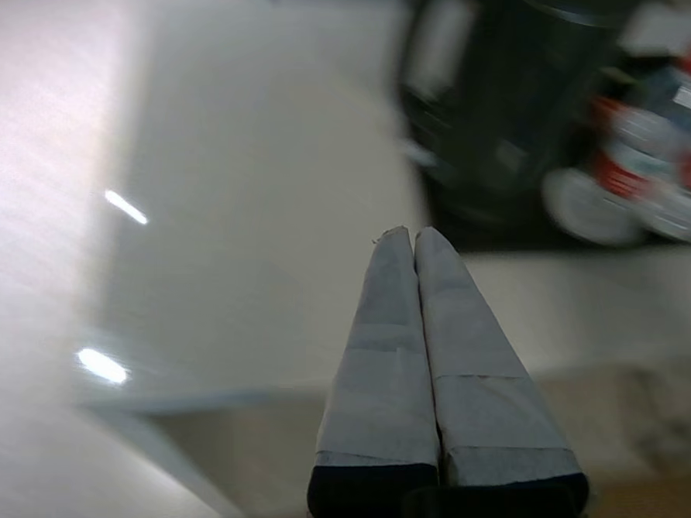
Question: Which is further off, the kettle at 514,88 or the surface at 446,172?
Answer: the surface at 446,172

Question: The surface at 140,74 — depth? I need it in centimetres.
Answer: approximately 64.3 centimetres

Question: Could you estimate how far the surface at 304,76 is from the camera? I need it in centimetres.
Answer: approximately 66.1 centimetres

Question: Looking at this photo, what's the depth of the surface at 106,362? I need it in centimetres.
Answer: approximately 45.1 centimetres

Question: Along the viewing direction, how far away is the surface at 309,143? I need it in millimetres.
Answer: approximately 598 millimetres

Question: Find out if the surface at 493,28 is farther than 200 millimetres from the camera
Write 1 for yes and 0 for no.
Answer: 1

